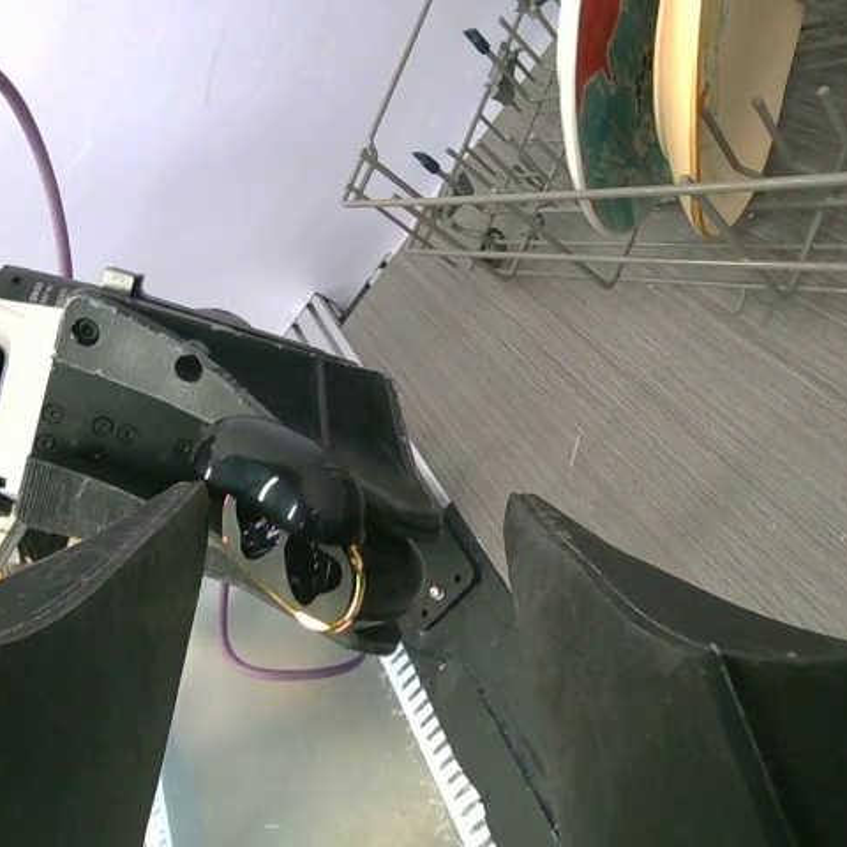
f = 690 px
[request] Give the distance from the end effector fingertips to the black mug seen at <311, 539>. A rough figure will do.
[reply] About 0.01 metres straight-line.
